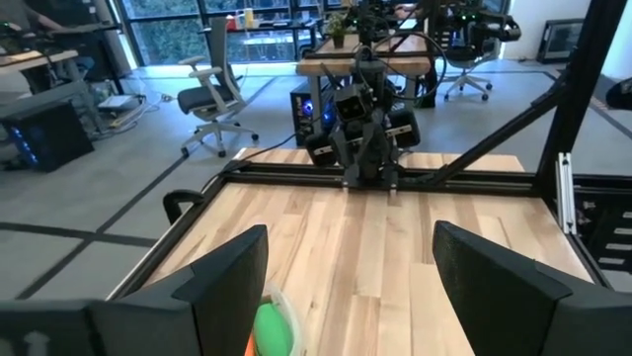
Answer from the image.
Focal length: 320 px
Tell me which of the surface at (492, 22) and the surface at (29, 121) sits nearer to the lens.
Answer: surface at (492, 22)
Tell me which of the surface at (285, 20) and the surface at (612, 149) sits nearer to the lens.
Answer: surface at (612, 149)
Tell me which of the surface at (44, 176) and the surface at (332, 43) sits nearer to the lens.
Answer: surface at (332, 43)
